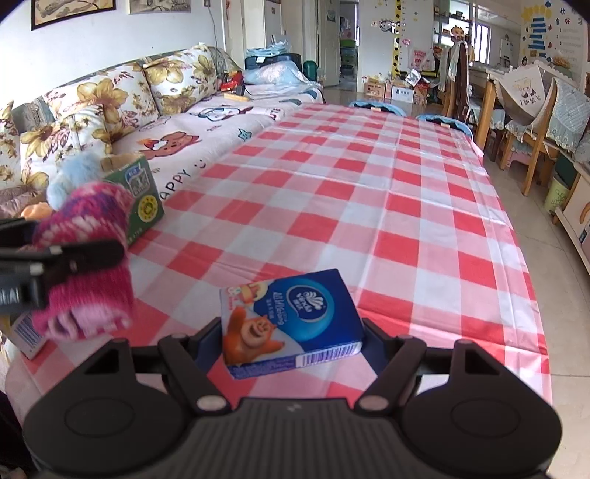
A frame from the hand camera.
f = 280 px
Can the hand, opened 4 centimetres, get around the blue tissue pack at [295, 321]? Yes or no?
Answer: no
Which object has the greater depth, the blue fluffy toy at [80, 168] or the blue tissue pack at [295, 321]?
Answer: the blue fluffy toy
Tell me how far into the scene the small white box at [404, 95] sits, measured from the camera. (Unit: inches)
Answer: roughly 123.7 inches
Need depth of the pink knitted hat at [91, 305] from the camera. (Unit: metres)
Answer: roughly 0.130 metres
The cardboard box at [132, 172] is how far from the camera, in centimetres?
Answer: roughly 29.9 centimetres
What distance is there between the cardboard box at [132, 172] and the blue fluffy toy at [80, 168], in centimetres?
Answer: roughly 8.1 centimetres
